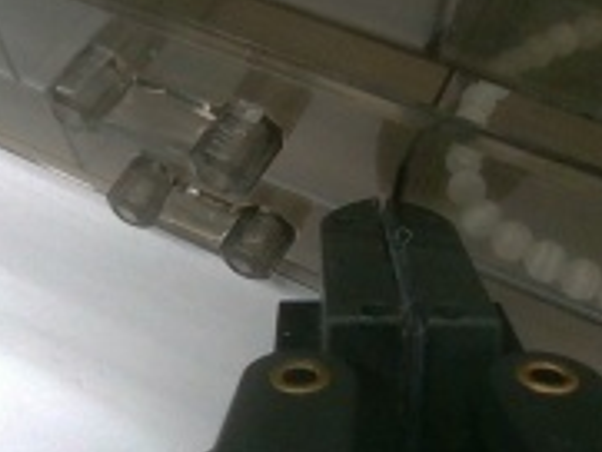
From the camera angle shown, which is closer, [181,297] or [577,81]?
[577,81]

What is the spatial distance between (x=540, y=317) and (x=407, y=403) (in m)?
0.037

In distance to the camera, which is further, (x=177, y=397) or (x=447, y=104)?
(x=177, y=397)

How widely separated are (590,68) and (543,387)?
0.101ft

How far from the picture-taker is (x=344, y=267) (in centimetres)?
8.5

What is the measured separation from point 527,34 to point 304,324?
4.1cm

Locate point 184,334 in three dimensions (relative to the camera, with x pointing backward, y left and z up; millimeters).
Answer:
(-146, 23, -22)

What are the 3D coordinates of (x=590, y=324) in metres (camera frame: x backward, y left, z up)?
(-0.098, -0.039, -0.013)

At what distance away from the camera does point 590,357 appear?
0.106 metres

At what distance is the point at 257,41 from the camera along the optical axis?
0.088m

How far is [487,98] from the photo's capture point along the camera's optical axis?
7.7cm

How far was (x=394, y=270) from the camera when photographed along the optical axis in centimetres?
8.3

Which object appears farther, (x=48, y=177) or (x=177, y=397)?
(x=48, y=177)

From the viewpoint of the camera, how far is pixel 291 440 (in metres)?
0.061

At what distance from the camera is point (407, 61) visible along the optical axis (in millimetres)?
85

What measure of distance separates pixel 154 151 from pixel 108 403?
51 millimetres

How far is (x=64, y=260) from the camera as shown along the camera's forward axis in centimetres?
15.4
